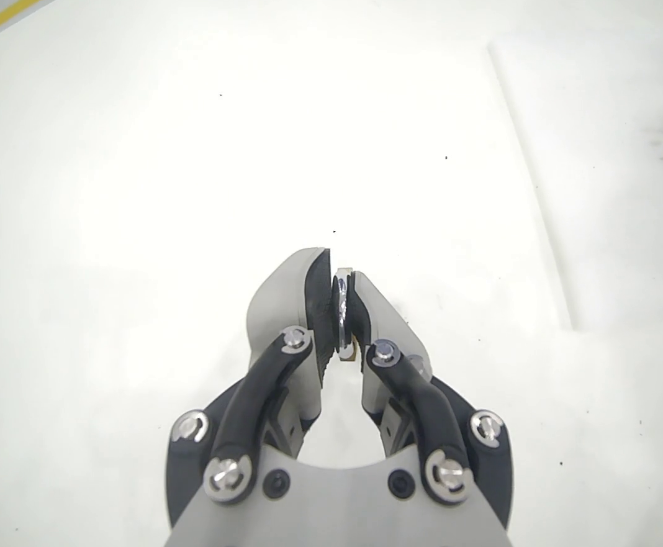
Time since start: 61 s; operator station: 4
How far off is the point at (102,341) from whoever took this picture?
Answer:
0.178 m.
Estimate how far from the lens the point near (341,317) is.
Answer:
0.109 m.
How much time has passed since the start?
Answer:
61 seconds
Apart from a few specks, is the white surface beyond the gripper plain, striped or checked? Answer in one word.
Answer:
Plain
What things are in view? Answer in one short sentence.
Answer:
A grey and black gripper holding a small shiny metal object, a white surface with a few dark specks, and a bit of yellow in a corner.
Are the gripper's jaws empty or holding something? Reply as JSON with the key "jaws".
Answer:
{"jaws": "holding something"}
